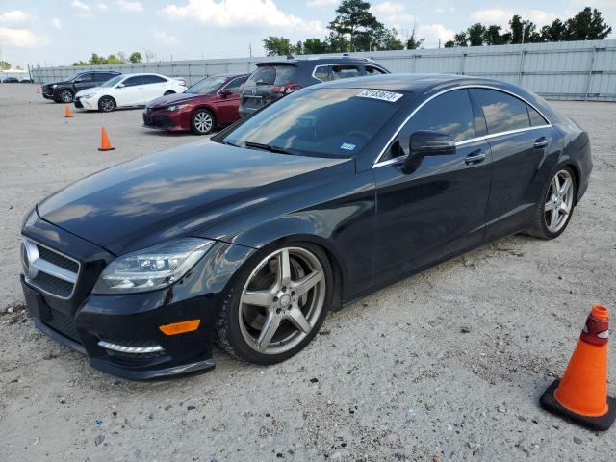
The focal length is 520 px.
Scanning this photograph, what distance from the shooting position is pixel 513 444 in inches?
91.9

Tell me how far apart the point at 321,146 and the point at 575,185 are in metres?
2.87

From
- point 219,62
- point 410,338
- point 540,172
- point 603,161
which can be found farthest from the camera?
point 219,62

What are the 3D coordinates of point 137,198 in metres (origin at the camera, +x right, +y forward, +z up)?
(-0.98, 2.96, 0.18)

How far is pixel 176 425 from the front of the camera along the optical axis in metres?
2.49

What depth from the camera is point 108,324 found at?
96.5 inches

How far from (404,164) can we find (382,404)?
151 cm

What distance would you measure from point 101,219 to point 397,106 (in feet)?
6.59

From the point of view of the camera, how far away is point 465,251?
399 cm

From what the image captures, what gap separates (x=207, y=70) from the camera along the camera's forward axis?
36.0 meters

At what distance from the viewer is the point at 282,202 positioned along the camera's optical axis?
9.21 ft

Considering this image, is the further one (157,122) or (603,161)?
(157,122)

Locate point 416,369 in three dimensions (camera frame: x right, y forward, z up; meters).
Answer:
(0.61, 2.91, -0.78)

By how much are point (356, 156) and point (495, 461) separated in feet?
6.00

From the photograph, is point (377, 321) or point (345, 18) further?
point (345, 18)

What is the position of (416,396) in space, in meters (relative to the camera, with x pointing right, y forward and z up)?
(0.56, 2.67, -0.85)

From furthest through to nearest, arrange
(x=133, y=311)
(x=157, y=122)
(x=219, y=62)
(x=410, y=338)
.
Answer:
(x=219, y=62) > (x=157, y=122) > (x=410, y=338) > (x=133, y=311)

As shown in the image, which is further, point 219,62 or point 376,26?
point 376,26

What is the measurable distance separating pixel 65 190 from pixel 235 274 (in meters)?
1.57

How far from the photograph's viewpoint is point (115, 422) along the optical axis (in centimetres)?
252

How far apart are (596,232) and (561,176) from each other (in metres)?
0.81

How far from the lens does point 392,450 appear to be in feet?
7.57

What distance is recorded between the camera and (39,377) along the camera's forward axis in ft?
9.38
